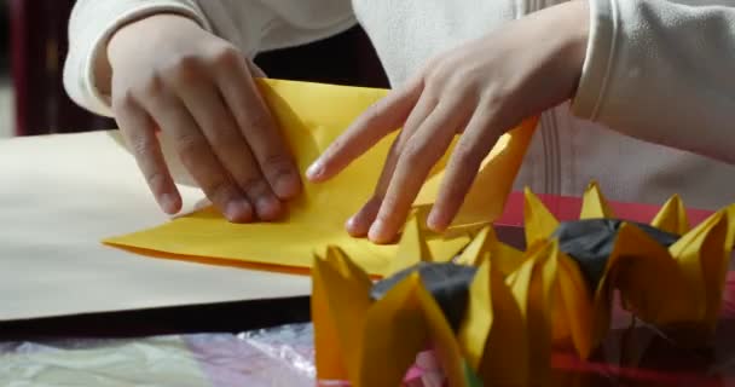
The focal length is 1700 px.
Is it the case that the folded yellow paper seen at x=327, y=200 is closer to the camera than the yellow origami petal seen at x=536, y=306? No.
Measure the straight-line distance from the spot at x=250, y=266 to the yellow origami petal seen at x=536, y=306. Use mm. 205 millimeters.
Checking: how far is the spot at x=250, y=266 from my camera right now? Use mm. 881 millimeters.
Measure the spot at x=300, y=93 to the folded yellow paper seen at x=327, y=200, straight line. Use mm. 78 millimeters.
Give me the range from the camera to the spot at x=181, y=46. Use mm. 1061 millimeters.
